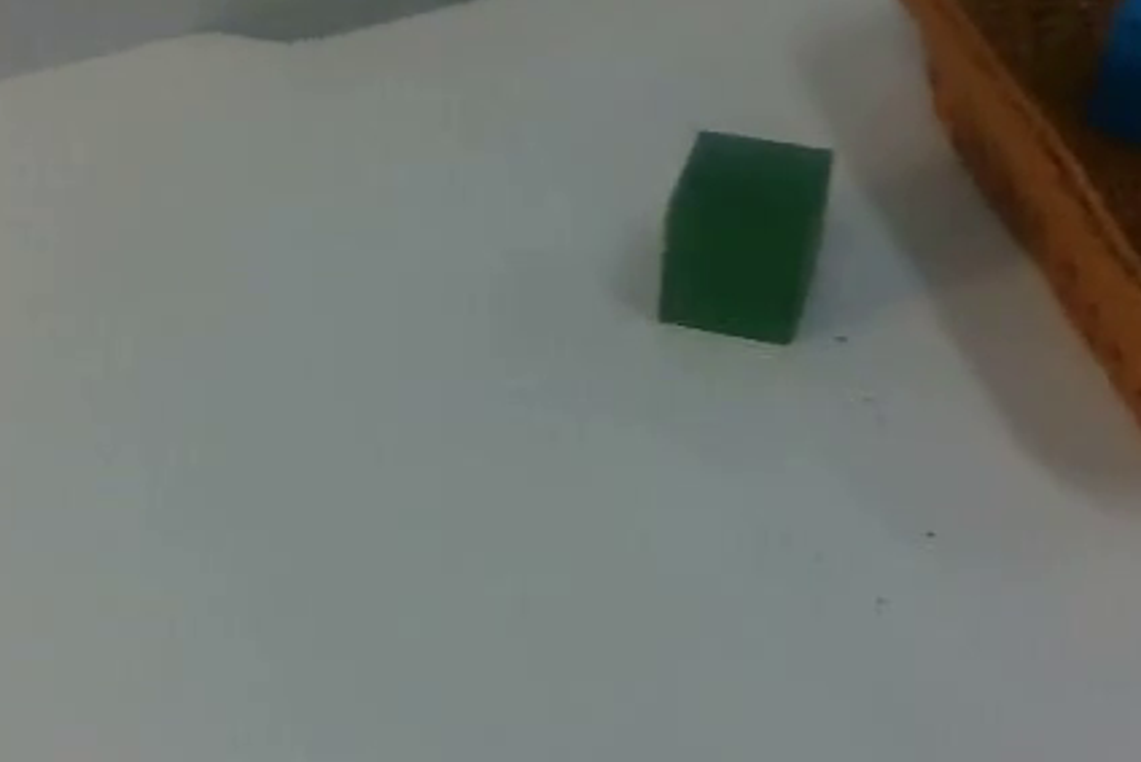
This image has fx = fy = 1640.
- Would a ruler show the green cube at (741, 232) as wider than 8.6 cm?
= no
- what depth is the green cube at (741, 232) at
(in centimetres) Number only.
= 56.3
